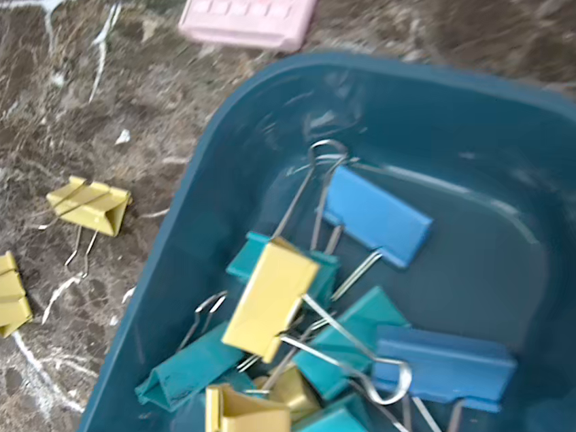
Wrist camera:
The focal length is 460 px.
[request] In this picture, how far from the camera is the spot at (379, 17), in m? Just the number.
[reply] 0.281
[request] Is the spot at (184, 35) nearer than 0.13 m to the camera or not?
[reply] No.
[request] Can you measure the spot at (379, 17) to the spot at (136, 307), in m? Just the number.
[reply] 0.201
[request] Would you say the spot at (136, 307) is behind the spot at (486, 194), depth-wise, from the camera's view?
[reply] No.
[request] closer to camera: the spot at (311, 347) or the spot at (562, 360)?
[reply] spot at (562, 360)
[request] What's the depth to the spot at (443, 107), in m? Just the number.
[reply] 0.201
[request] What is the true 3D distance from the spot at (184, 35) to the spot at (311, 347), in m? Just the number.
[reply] 0.211
